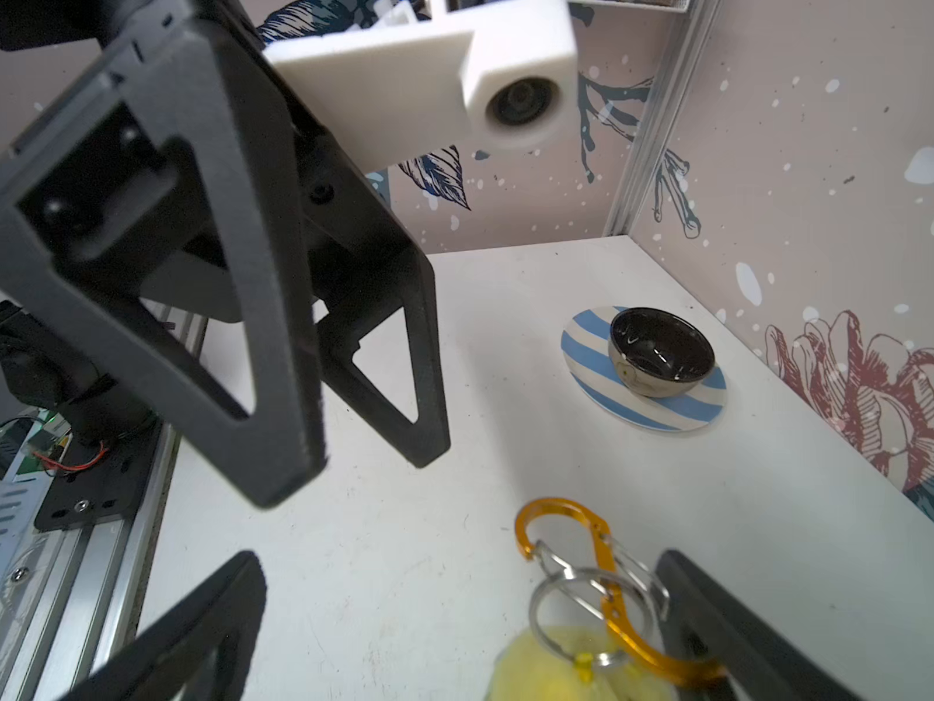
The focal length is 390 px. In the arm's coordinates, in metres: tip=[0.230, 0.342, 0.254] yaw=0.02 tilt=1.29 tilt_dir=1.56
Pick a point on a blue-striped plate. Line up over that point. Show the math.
Blue-striped plate: at (683, 412)
Going straight down, the gripper lands: below the picture
Error right in the picture: about 0.283 m
Error up in the picture: about 0.251 m
Picture right, in the arm's axes = (cos(yaw), sin(yaw)) = (cos(0.02), sin(0.02)) = (1.000, 0.020)
Picture up, in the arm's axes = (-sin(yaw), cos(yaw)) = (-0.020, 1.000)
Move = error right * picture right + error up * picture up = 0.283 * (1.000, 0.020) + 0.251 * (-0.020, 1.000) = (0.278, 0.257) m
New position = tip + move = (0.230, 0.342) + (0.278, 0.257) = (0.508, 0.599) m
Length of the move = sqrt(0.278^2 + 0.257^2) = 0.379 m
Already lined up (within 0.02 m)? 0.379 >= 0.02, so no
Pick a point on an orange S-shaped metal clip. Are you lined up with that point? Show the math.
Orange S-shaped metal clip: at (686, 673)
Going straight down, the gripper lands: below the picture
Error right in the picture: about 0.048 m
Error up in the picture: about -0.017 m (measured parallel to the ground, though from here the point appears above the landing spot)
Picture right, in the arm's axes = (cos(yaw), sin(yaw)) = (cos(0.02), sin(0.02)) = (1.000, 0.020)
Picture up, in the arm's axes = (-sin(yaw), cos(yaw)) = (-0.020, 1.000)
Move = error right * picture right + error up * picture up = 0.048 * (1.000, 0.020) + (-0.017) * (-0.020, 1.000) = (0.048, -0.016) m
New position = tip + move = (0.230, 0.342) + (0.048, -0.016) = (0.278, 0.326) m
Length of the move = sqrt(0.048^2 + (-0.016)^2) = 0.051 m
Lined up (within 0.02 m)? 0.051 >= 0.02, so no
